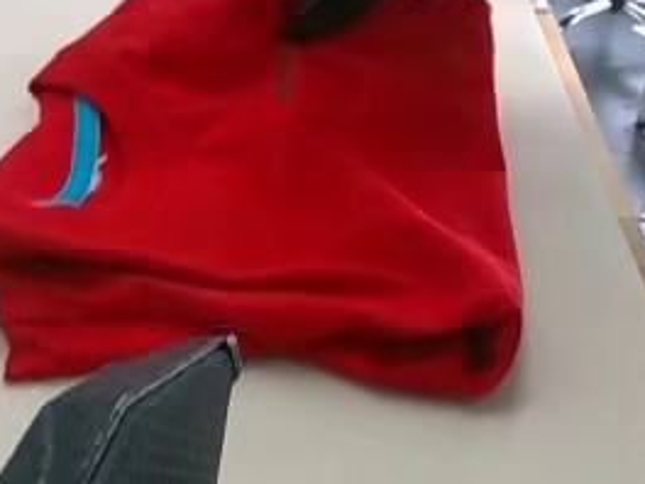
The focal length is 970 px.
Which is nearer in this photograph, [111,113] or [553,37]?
[111,113]

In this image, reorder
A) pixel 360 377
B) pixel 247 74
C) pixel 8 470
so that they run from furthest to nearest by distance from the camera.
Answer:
pixel 247 74 > pixel 360 377 > pixel 8 470

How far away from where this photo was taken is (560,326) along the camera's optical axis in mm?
342

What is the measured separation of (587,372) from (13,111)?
294 millimetres

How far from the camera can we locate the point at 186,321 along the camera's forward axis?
323 mm

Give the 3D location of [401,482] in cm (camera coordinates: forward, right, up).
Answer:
(27.9, 2.3, -7.1)

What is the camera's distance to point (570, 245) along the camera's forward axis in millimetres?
387

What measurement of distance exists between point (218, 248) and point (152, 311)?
0.035 m

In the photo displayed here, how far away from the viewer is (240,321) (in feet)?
1.045

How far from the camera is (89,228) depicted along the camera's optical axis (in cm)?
35.0

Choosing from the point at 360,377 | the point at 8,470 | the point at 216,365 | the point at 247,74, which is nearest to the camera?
the point at 8,470

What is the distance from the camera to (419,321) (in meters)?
0.307

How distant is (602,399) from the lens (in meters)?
0.310

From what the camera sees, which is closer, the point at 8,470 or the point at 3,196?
the point at 8,470

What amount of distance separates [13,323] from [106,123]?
11.7cm

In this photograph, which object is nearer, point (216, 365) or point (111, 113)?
point (216, 365)

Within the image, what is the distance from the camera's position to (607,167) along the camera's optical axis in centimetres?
44.5

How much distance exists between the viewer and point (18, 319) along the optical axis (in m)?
0.327

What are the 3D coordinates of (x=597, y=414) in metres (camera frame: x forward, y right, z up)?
(0.305, 0.090, -0.056)

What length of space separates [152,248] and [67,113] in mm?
114

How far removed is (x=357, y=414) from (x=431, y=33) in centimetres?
20.8

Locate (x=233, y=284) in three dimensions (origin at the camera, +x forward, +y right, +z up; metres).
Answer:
(0.327, -0.029, -0.014)

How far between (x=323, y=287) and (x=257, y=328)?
0.027 metres
